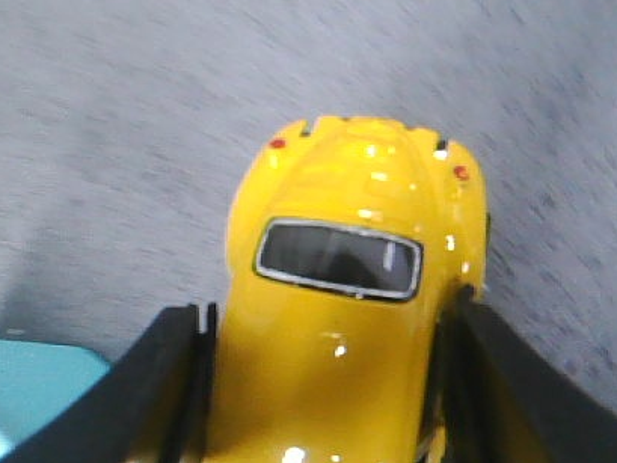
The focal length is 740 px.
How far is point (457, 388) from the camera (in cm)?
11.2
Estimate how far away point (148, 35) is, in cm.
34.5
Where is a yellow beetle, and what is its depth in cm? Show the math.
Position in the image: (355, 240)
Endpoints: (221, 341), (429, 364)
Span in pixels = √((429 − 221)² + (364 − 341)²) = 209 px
Actual span ≈ 3.3 cm
Depth = focal length × actual span ÷ span in pixels = 740 × 3.3 ÷ 209 = 11.7 cm
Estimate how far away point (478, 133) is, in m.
0.275
